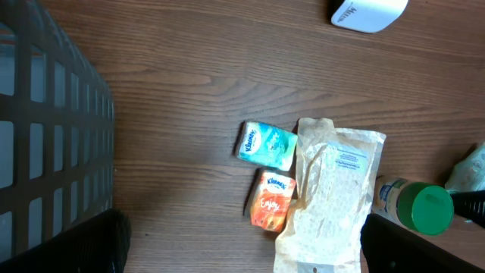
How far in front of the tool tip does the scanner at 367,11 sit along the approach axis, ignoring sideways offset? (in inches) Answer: About 12.2 in.
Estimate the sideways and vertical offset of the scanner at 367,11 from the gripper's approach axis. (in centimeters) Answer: Right by 17.2 cm, then up by 8.0 cm.
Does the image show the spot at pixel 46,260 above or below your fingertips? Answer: Below.
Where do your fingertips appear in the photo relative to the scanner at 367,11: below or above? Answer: Below.
